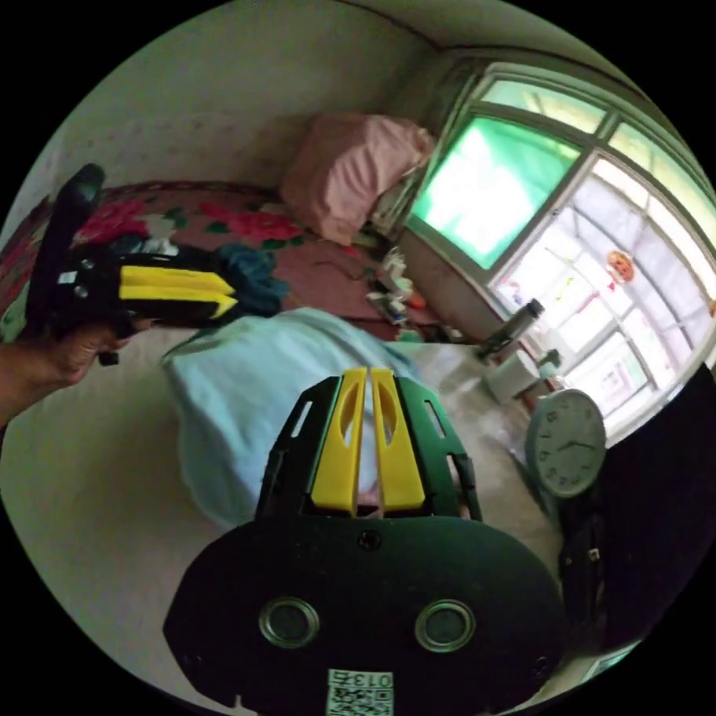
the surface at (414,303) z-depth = 1138 mm
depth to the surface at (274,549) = 39 mm
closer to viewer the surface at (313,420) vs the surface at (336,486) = the surface at (336,486)
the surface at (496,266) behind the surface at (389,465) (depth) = 1025 mm
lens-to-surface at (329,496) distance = 57 mm
